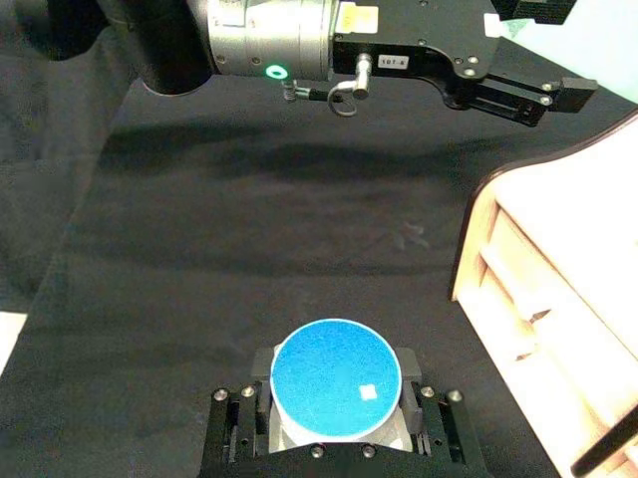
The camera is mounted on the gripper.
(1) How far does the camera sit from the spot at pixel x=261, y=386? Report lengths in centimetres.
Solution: Depth: 14 centimetres.
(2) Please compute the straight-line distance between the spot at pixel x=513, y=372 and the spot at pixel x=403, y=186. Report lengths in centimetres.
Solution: ~19 centimetres
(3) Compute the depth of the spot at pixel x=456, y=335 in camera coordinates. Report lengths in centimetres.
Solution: It's roughly 23 centimetres from the lens.
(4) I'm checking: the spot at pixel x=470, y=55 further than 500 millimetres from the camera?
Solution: Nope
